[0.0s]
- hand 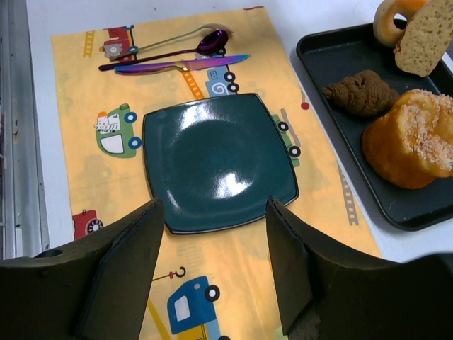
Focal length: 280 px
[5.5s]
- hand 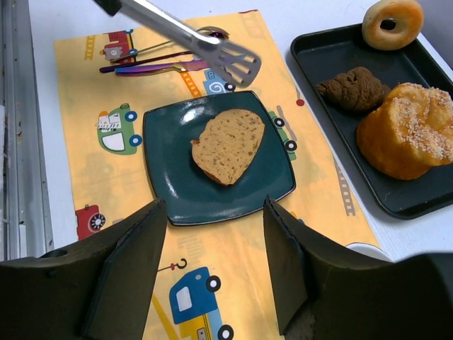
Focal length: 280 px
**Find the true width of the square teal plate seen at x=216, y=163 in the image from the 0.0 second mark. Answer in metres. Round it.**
0.19

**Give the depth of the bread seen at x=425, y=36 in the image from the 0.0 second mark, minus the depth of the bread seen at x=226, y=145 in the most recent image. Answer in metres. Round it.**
0.07

